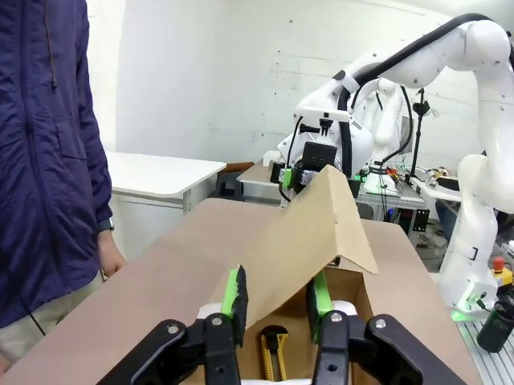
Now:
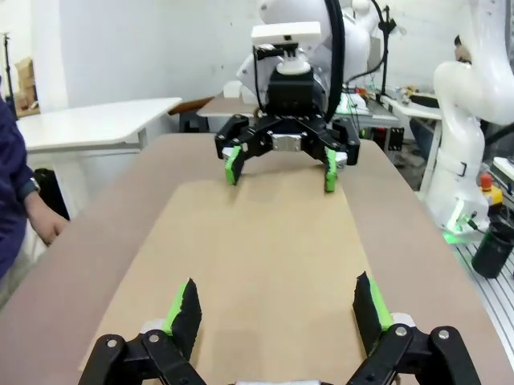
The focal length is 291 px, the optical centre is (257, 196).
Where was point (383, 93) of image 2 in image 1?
[412, 174]
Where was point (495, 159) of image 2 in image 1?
[510, 242]
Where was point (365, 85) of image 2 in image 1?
[396, 165]
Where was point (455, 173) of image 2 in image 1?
[467, 257]
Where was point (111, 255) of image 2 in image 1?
[164, 298]
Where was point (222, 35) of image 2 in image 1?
[265, 104]
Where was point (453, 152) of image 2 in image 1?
[466, 238]
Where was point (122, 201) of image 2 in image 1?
[174, 254]
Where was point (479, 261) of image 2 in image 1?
[484, 336]
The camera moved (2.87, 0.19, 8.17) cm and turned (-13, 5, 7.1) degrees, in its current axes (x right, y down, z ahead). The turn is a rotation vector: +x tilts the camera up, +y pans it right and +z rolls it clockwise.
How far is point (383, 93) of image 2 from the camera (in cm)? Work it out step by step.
In image 1: (412, 174)
Lens distortion: too large to triangulate
Depth by eye ≈ 188.8 cm
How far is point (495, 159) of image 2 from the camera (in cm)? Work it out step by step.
In image 1: (510, 242)
Lens distortion: too large to triangulate
Depth by eye ≈ 77.8 cm
